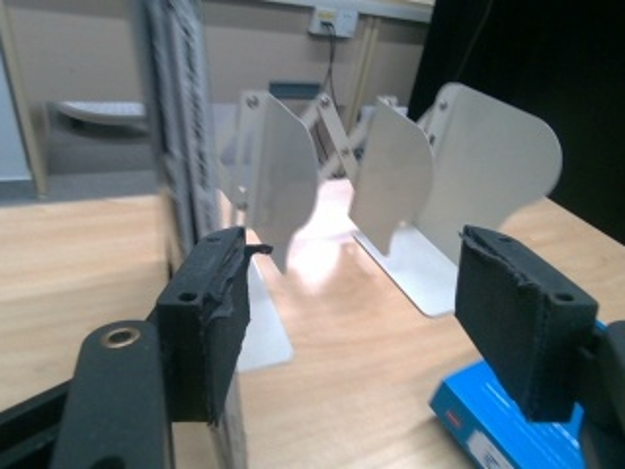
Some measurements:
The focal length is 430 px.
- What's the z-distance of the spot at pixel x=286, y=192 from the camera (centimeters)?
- 33.9 centimeters
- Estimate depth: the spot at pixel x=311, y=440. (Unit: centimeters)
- 27.3 centimeters
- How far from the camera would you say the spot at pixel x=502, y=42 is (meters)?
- 1.416 meters
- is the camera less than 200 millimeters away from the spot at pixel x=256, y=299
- Nope
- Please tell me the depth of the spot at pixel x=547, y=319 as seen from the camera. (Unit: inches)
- 2.8 inches
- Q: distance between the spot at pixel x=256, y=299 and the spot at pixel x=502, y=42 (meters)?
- 1.437 meters
